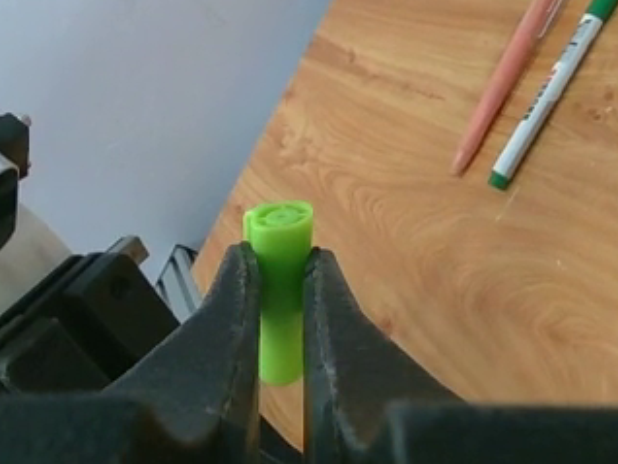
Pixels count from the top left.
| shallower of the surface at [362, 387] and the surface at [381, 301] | surface at [362, 387] |
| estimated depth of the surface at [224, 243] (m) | 0.710 |
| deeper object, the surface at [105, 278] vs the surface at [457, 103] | surface at [457, 103] |
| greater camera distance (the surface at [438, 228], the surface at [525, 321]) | surface at [438, 228] |
